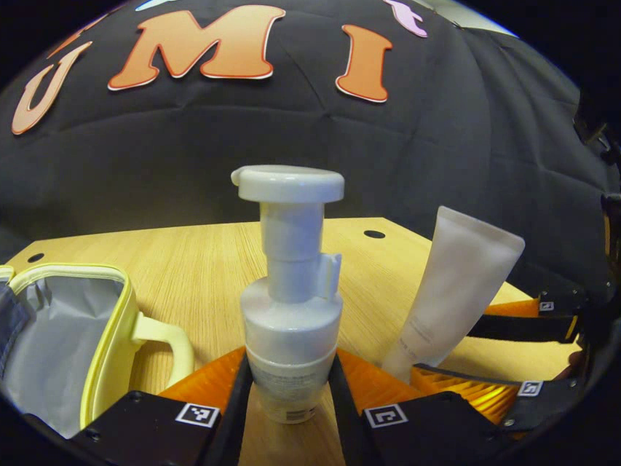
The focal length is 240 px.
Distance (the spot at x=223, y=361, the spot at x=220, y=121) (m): 0.521
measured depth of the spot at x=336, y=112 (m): 0.510
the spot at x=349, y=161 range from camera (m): 0.573
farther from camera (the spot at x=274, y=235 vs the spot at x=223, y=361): spot at x=223, y=361
